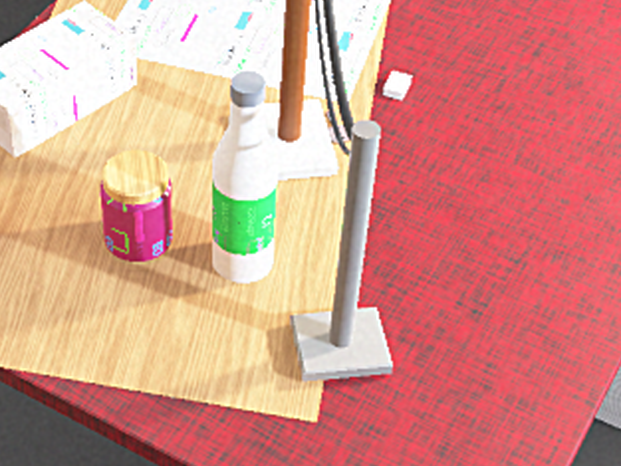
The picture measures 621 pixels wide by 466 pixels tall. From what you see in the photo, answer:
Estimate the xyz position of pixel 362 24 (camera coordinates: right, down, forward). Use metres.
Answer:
(0.060, -0.244, 1.572)

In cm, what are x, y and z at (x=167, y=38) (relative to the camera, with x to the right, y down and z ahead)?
(-16.6, -22.8, 153.8)

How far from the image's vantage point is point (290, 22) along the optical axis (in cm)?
129.2

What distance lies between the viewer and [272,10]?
1582mm

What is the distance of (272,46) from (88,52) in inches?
9.26

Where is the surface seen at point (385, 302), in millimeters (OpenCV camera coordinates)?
(71, 66, 1287)

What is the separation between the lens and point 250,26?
156.0 cm

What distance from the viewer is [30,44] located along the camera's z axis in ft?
4.63

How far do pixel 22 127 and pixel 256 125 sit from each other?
0.33 meters

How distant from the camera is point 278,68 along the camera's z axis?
1.51 m

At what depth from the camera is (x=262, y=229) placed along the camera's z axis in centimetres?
124.4

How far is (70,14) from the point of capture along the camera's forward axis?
4.755 feet

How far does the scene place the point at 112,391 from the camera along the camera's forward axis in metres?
1.19

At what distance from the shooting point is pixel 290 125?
1.39 metres
